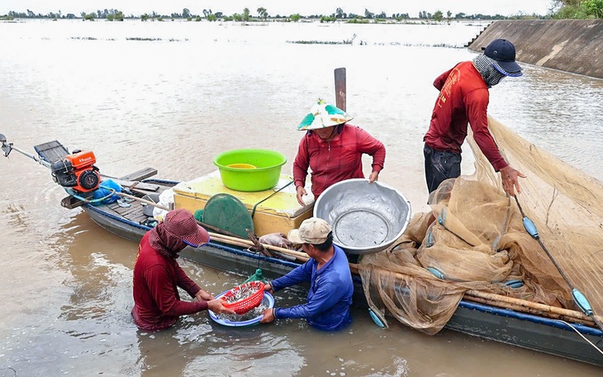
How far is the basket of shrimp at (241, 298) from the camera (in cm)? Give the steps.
Opposite edges: (223, 305), (265, 285)
Actual size ≈ 41.0 cm
Apparent size = √((265 - 223)² + (305 - 285)²) = 47 px
Focal length ≈ 460 px
Distance from the camera = focal length × actual size / apparent size = 460 × 41.0 / 47 = 401.3 cm
